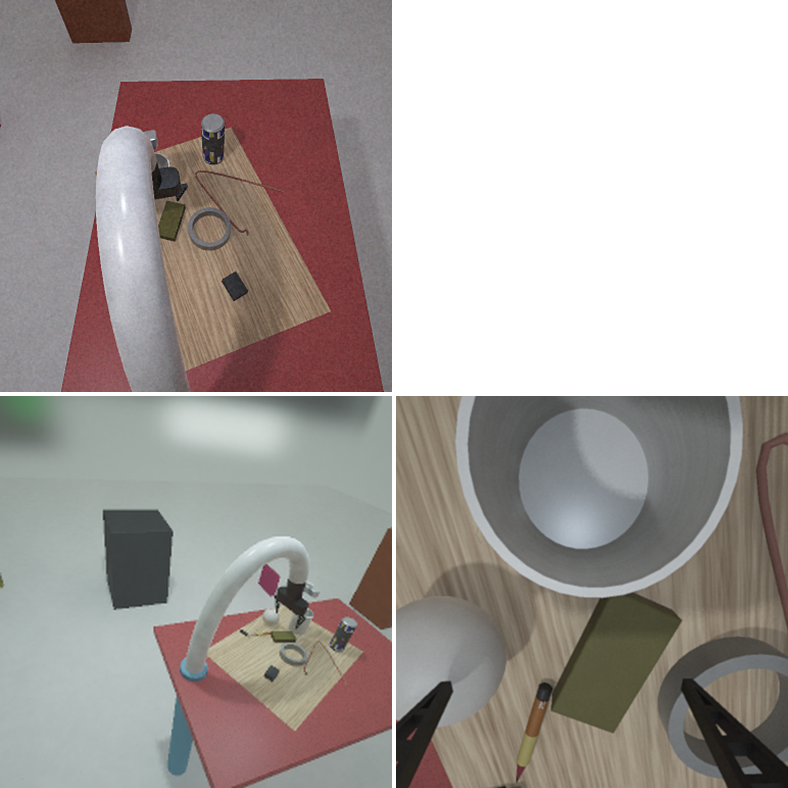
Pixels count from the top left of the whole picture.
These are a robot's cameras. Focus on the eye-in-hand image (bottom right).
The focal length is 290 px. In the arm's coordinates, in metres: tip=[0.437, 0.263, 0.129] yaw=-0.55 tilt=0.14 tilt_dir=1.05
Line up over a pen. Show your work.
Pen: pixel (533, 727)
Spot straight below the gripper: (567, 624)
Offset right in the picture: about -0.024 m
Offset up in the picture: about -0.071 m
Picture right, in the arm's axes = (cos(yaw), sin(yaw)) = (cos(-0.55), sin(-0.55)) = (0.853, -0.523)
Picture up, in the arm's axes = (-sin(yaw), cos(yaw)) = (0.523, 0.853)
Move = offset right * picture right + offset up * picture up = -0.024 * (0.853, -0.523) + (-0.071) * (0.523, 0.853) = (-0.058, -0.048) m
New position = tip + move = (0.437, 0.263) + (-0.058, -0.048) = (0.379, 0.215) m
Distance to move = sqrt((-0.058)^2 + (-0.048)^2) = 0.075 m
Already lined up (within 0.02 m)? 0.075 >= 0.02, so no
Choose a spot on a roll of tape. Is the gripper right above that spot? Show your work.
Roll of tape: pixel (724, 660)
Spot straight below the gripper: (567, 624)
Offset right in the picture: about 0.091 m
Offset up in the picture: about -0.012 m
Picture right, in the arm's axes = (cos(yaw), sin(yaw)) = (cos(-0.55), sin(-0.55)) = (0.853, -0.523)
Picture up, in the arm's axes = (-sin(yaw), cos(yaw)) = (0.523, 0.853)
Move = offset right * picture right + offset up * picture up = 0.091 * (0.853, -0.523) + (-0.012) * (0.523, 0.853) = (0.071, -0.058) m
New position = tip + move = (0.437, 0.263) + (0.071, -0.058) = (0.508, 0.205) m
Distance to move = sqrt(0.071^2 + (-0.058)^2) = 0.092 m
Lined up (within 0.02 m)? 0.092 >= 0.02, so no
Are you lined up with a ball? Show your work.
Ball: pixel (435, 656)
Spot straight below the gripper: (567, 624)
Offset right in the picture: about -0.056 m
Offset up in the picture: about 0.011 m (as if seen from straight overhead; perspective puts the point's pixel below the landing spot)
Picture right, in the arm's axes = (cos(yaw), sin(yaw)) = (cos(-0.55), sin(-0.55)) = (0.853, -0.523)
Picture up, in the arm's axes = (-sin(yaw), cos(yaw)) = (0.523, 0.853)
Move = offset right * picture right + offset up * picture up = -0.056 * (0.853, -0.523) + 0.011 * (0.523, 0.853) = (-0.042, 0.039) m
New position = tip + move = (0.437, 0.263) + (-0.042, 0.039) = (0.395, 0.302) m
Distance to move = sqrt((-0.042)^2 + 0.039^2) = 0.057 m
Lined up (within 0.02 m)? 0.057 >= 0.02, so no
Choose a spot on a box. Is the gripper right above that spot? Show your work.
Box: pixel (613, 660)
Spot straight below the gripper: (567, 624)
Offset right in the picture: about 0.027 m
Offset up in the picture: about -0.014 m
Picture right, in the arm's axes = (cos(yaw), sin(yaw)) = (cos(-0.55), sin(-0.55)) = (0.853, -0.523)
Picture up, in the arm's axes = (-sin(yaw), cos(yaw)) = (0.523, 0.853)
Move = offset right * picture right + offset up * picture up = 0.027 * (0.853, -0.523) + (-0.014) * (0.523, 0.853) = (0.016, -0.026) m
New position = tip + move = (0.437, 0.263) + (0.016, -0.026) = (0.453, 0.237) m
Distance to move = sqrt(0.016^2 + (-0.026)^2) = 0.031 m
Lined up (within 0.02 m)? 0.031 >= 0.02, so no
